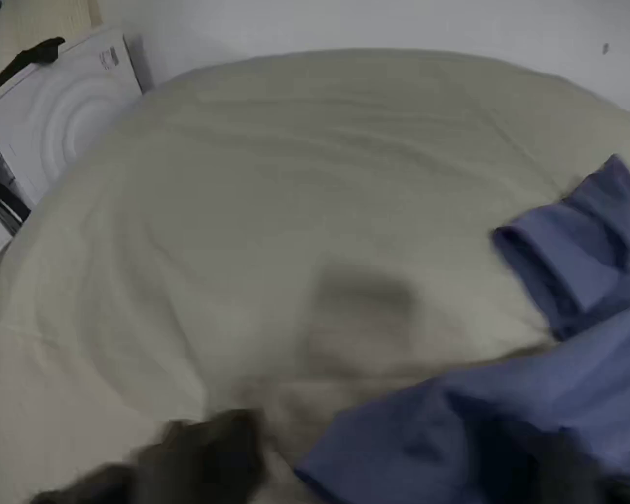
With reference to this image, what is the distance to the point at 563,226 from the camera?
0.126 metres

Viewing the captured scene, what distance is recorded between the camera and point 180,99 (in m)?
0.482

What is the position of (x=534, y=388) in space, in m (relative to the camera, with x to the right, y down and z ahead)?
(0.102, 0.062, 0.089)

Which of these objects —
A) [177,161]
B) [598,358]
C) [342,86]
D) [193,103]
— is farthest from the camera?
[193,103]

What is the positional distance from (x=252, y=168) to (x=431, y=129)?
15.3 centimetres

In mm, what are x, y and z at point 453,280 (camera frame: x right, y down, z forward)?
(64, 12, 116)

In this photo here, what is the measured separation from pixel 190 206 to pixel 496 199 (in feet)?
0.683

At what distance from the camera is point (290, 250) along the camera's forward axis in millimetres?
144

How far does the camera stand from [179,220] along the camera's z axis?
0.185 meters

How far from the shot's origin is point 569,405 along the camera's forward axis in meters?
0.083

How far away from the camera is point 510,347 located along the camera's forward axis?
0.091 metres

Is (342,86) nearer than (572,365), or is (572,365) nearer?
(572,365)

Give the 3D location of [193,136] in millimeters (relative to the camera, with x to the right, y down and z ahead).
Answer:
(-144, -136, 291)

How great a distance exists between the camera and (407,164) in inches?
7.12

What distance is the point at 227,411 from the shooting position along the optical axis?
97mm

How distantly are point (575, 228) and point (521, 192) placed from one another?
0.160 ft

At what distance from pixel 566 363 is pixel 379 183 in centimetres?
15.5

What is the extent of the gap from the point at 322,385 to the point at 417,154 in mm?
171

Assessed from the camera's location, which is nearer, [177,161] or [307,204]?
[307,204]

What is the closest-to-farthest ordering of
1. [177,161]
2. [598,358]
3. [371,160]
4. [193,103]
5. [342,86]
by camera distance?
1. [598,358]
2. [371,160]
3. [177,161]
4. [342,86]
5. [193,103]

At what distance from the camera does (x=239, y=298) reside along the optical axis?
0.430ft

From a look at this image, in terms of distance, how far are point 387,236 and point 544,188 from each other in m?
0.135

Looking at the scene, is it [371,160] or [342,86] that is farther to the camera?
[342,86]
